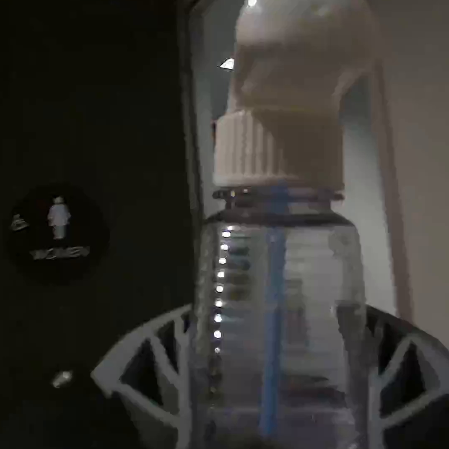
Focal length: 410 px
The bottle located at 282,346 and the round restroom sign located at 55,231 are 127 cm apart.
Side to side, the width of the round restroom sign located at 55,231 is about 28 cm.
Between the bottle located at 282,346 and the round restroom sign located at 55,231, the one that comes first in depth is the bottle.
